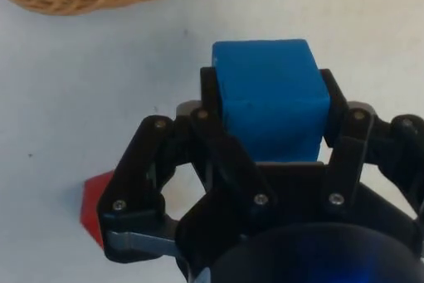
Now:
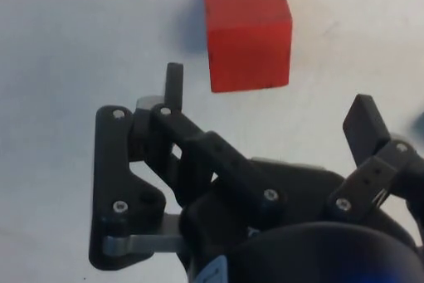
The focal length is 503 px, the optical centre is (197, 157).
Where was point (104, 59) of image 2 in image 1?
[37, 237]
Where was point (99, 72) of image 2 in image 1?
[37, 246]
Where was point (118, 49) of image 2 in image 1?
[43, 229]
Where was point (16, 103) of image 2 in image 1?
out of view
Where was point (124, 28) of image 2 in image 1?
[41, 216]
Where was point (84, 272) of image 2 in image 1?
out of view
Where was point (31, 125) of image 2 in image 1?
out of view
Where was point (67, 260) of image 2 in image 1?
out of view
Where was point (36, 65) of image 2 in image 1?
out of view
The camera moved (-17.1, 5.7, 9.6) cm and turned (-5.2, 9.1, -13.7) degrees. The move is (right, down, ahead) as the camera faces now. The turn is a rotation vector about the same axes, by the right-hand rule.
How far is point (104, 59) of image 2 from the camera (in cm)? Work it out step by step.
Match in image 1: (37, 237)
Lens distortion: small
Corrected for the turn = (37, 237) rotated by (5.2, -9.1, 13.7) degrees = (-64, 143)
Disparity in x = -64 - 104 = -168 px
Pixels from centre = -64 - 197 = -261 px
Depth = (focal length × move right - pixels from centre × move ahead) / disparity = (503 × (-17.1) - (-261) × 9.6) / (-168) = (-8601.3 - (-2505.6)) / (-168) = -6095.7 / (-168) = 36.3 cm
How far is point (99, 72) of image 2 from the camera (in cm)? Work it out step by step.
Match in image 1: (37, 246)
Lens distortion: small
Corrected for the turn = (37, 246) rotated by (5.2, -9.1, 13.7) degrees = (-66, 152)
Disparity in x = -66 - 99 = -165 px
Pixels from centre = -66 - 197 = -263 px
Depth = (focal length × move right - pixels from centre × move ahead) / disparity = (503 × (-17.1) - (-263) × 9.6) / (-165) = (-8601.3 - (-2524.8)) / (-165) = -6076.5 / (-165) = 36.8 cm
